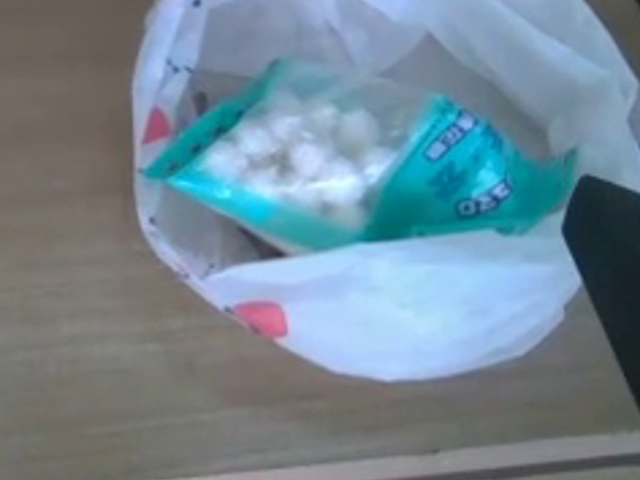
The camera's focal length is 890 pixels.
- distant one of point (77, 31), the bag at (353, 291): point (77, 31)
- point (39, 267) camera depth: 0.444 m
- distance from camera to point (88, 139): 0.497 m
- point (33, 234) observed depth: 0.454 m
